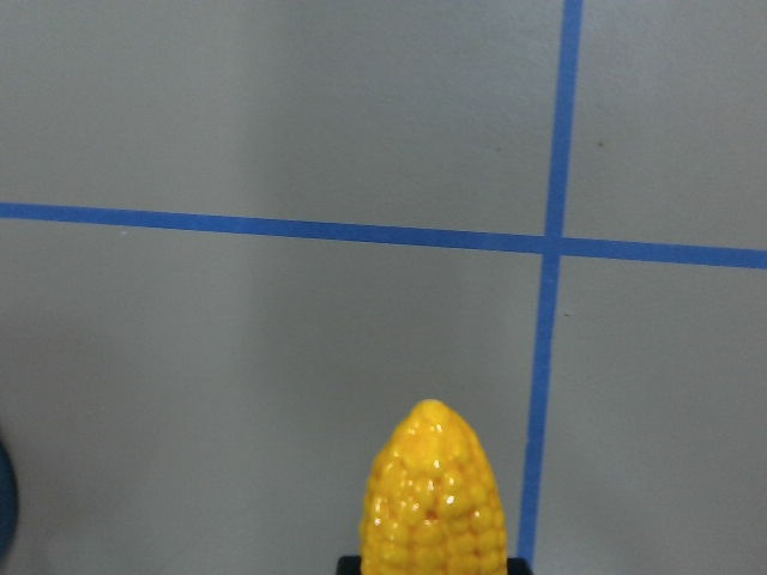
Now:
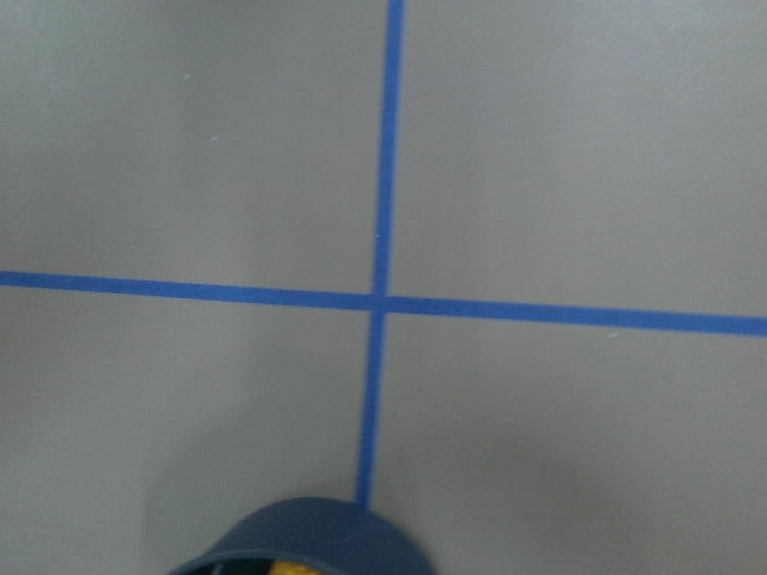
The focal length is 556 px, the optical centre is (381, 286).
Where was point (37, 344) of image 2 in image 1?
out of view
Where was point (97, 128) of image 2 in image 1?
out of view
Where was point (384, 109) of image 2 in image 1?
out of view
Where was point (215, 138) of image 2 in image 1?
out of view
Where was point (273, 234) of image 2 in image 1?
out of view
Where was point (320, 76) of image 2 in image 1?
out of view
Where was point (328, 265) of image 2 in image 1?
out of view
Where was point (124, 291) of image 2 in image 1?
out of view
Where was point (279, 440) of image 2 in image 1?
out of view
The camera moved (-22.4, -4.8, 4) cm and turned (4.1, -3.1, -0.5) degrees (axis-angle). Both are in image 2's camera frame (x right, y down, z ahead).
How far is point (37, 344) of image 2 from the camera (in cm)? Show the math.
Match in image 1: out of view, so can't triangulate
Depth ≈ 37.8 cm
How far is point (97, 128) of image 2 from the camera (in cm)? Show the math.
Match in image 1: out of view, so can't triangulate
Depth ≈ 36.4 cm
